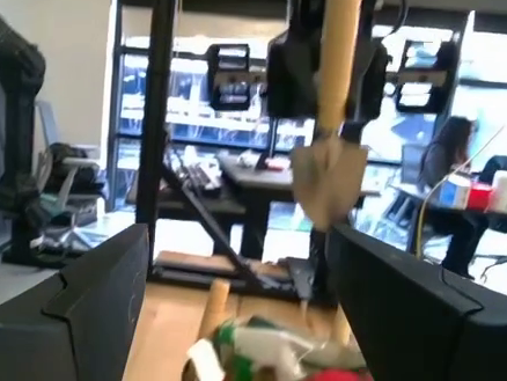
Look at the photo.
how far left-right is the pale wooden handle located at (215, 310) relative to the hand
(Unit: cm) Approximately 0.4 centimetres left.
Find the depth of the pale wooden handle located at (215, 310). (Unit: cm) Somewhere near 33.9 centimetres.
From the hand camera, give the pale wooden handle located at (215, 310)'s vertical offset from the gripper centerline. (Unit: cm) Approximately 18.0 centimetres down.
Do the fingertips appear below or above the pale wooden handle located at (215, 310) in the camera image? In the camera image, the fingertips are above the pale wooden handle located at (215, 310).
